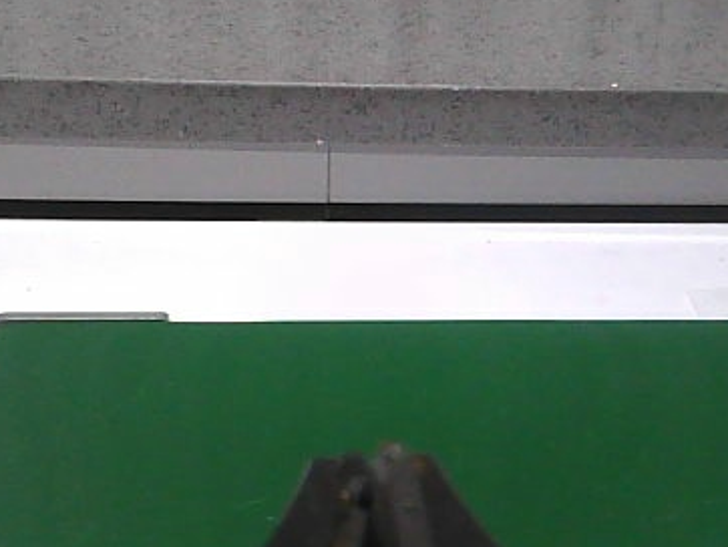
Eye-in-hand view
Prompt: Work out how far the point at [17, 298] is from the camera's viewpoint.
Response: 564 millimeters

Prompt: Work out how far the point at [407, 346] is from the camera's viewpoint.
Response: 432 millimeters

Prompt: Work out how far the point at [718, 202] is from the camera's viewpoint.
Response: 655 millimeters

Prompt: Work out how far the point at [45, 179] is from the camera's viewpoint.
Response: 626 millimeters

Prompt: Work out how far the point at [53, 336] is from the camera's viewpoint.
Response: 429 millimeters

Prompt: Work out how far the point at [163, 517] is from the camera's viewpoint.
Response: 348 millimeters

